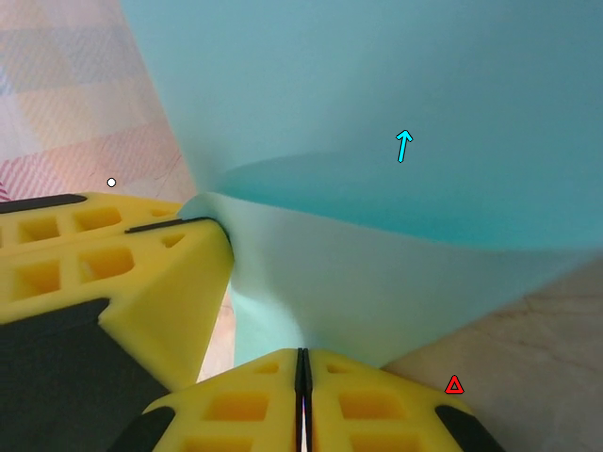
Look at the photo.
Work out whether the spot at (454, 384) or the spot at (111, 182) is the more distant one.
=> spot at (111, 182)
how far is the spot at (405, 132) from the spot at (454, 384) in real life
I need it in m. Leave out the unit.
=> 0.05
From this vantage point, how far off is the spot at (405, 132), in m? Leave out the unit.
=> 0.05
